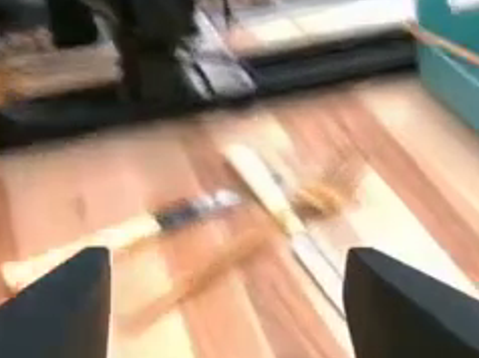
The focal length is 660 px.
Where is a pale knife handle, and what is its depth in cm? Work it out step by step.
Location: (127, 238)
Edge pixels: (5, 279), (157, 225)
Size in the image = √((157 - 5)² + (279 - 225)²) = 161 px
True size ≈ 11.2 cm
Distance = focal length · true size / size in the image = 660 · 11.2 / 161 = 45.9 cm
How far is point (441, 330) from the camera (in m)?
0.075
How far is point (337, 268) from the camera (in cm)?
42.0
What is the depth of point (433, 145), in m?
0.524
